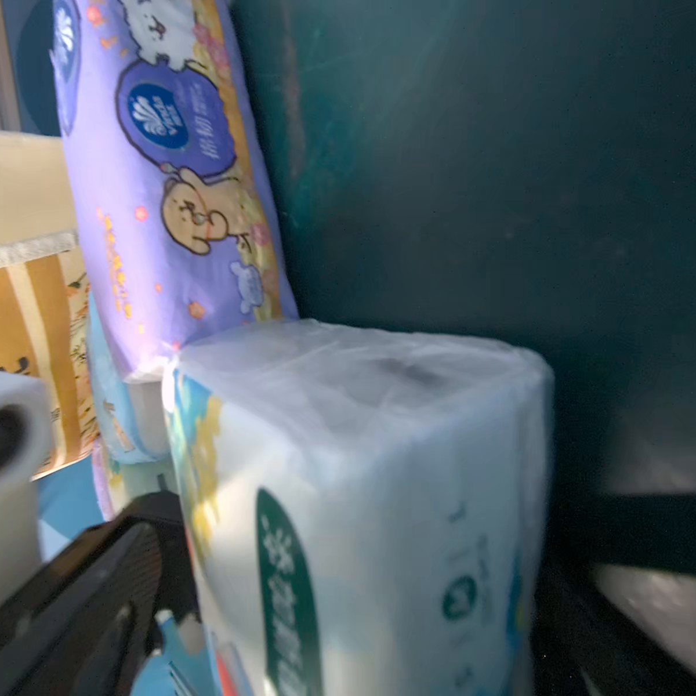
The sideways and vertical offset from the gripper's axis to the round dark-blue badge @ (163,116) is 55 mm to the left and 91 mm up.
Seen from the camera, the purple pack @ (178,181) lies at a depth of 123 mm.
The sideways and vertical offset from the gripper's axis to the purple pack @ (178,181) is 49 mm to the left and 74 mm up.
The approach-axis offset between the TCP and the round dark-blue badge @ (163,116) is 79 mm.
